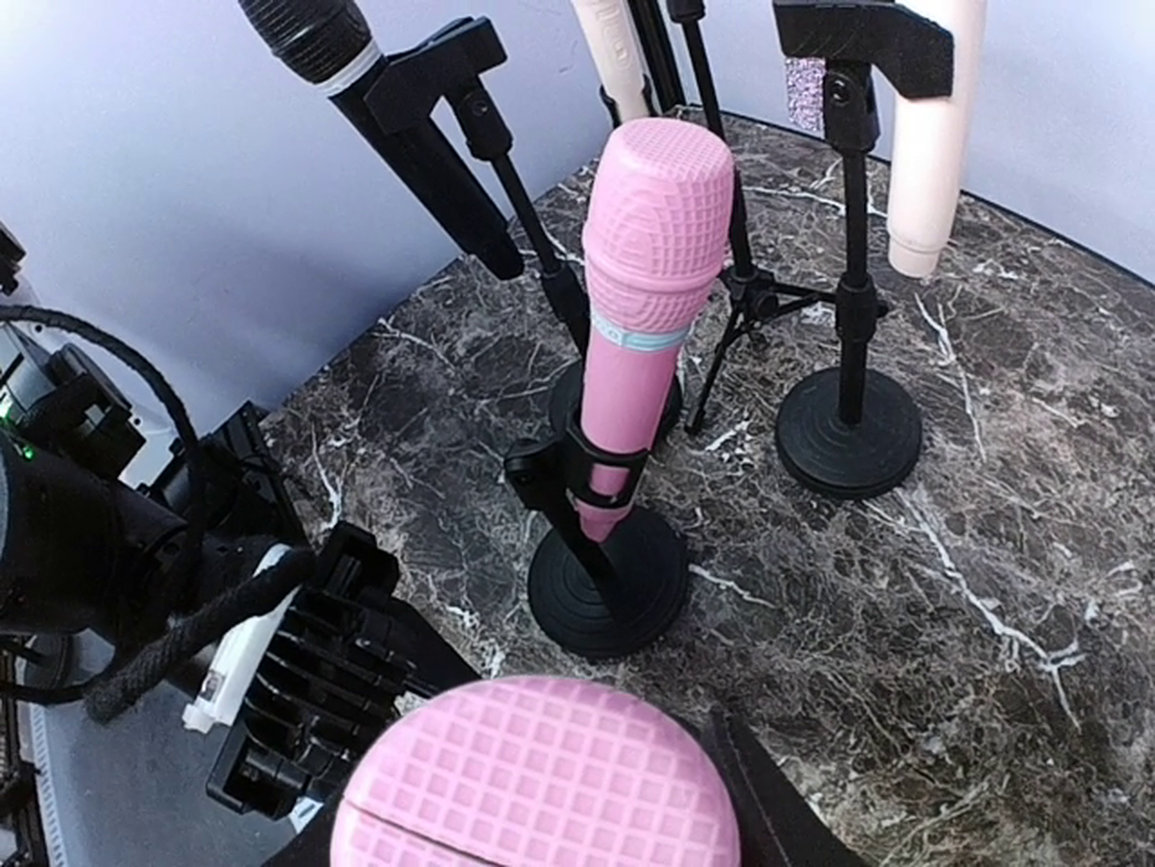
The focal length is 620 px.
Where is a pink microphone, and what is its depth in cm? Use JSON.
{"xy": [663, 185], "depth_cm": 15.3}
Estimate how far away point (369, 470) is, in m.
0.56
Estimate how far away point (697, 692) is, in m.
0.35
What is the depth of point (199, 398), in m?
0.66
